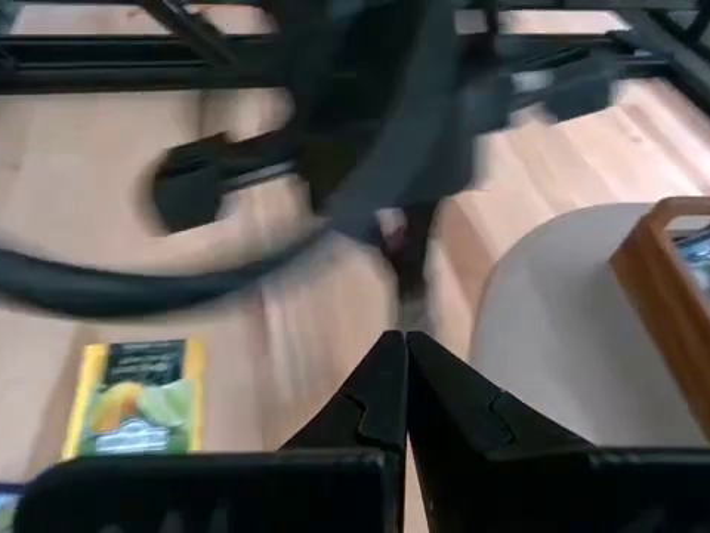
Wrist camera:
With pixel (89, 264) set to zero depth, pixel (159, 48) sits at six inches.
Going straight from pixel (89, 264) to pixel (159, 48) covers ten inches.
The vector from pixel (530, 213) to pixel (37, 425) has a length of fourteen inches.
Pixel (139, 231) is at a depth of fourteen inches.
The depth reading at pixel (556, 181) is seventeen inches.
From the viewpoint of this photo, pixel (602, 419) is eleven inches away.
